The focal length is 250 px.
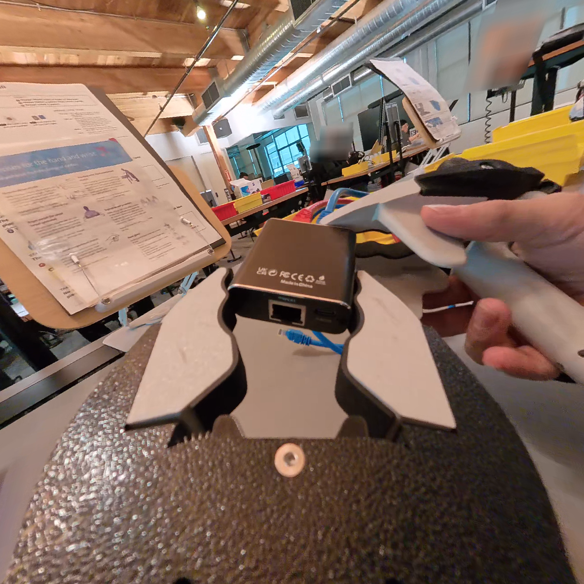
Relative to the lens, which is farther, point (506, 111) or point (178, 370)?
point (506, 111)

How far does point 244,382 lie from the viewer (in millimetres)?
79

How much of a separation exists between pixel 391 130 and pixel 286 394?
8.995 feet

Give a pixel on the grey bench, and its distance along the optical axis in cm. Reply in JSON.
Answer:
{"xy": [284, 373], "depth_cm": 26.9}

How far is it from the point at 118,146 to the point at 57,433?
1.615 ft

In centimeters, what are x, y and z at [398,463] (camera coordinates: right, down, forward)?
(2.1, 3.4, 4.9)

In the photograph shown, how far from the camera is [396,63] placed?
1.097 meters

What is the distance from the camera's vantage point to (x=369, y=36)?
472.9cm

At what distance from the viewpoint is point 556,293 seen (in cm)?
11.8

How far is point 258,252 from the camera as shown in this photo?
0.387 ft

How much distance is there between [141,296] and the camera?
0.411 metres

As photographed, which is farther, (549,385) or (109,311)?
(109,311)

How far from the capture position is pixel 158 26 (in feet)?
11.674

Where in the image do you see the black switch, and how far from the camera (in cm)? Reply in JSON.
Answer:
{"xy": [293, 268], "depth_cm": 11.0}

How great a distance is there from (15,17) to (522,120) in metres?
4.933

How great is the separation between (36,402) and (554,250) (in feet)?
1.993

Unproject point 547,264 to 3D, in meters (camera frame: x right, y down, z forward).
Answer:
(0.127, -0.013, 0.121)

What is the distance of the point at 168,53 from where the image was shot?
12.198 ft

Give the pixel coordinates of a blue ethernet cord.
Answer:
[303,338]
